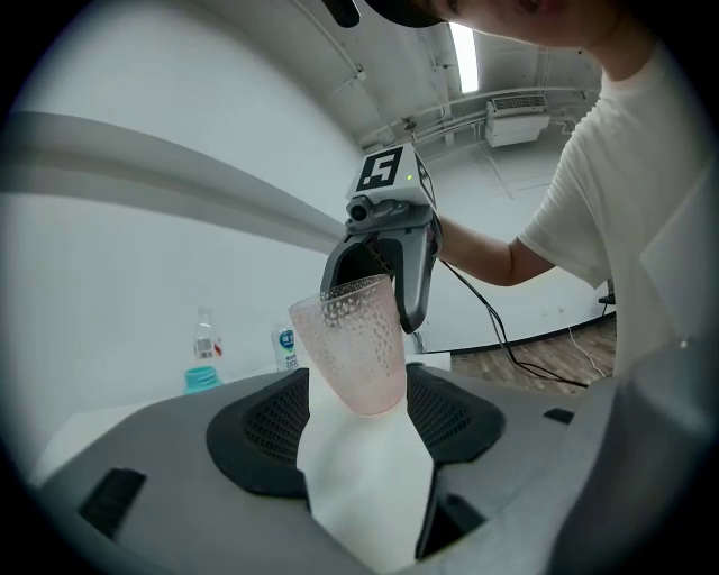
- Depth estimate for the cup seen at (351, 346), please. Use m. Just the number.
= 0.093
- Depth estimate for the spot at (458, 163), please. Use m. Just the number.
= 2.053
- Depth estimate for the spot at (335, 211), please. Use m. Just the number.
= 1.008
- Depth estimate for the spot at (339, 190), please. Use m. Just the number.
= 1.119
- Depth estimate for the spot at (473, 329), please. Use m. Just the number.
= 2.041
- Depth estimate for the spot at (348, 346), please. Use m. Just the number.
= 0.093
